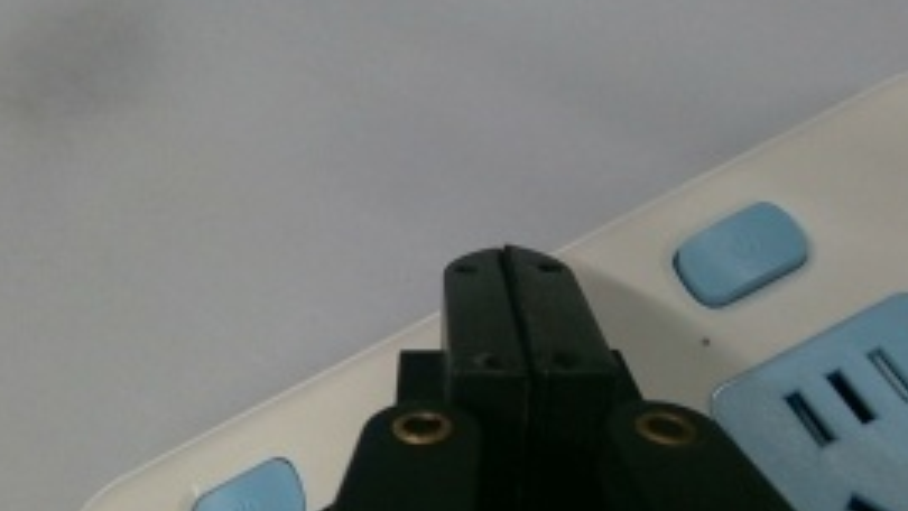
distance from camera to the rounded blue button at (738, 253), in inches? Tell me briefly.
The estimated depth of the rounded blue button at (738, 253) from the camera is 4.3 inches.
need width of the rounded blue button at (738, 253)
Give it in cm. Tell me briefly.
In reality, the rounded blue button at (738, 253) is 1.1 centimeters wide.
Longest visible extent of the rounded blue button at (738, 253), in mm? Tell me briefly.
The object referred to as the rounded blue button at (738, 253) is roughly 19 millimeters long.
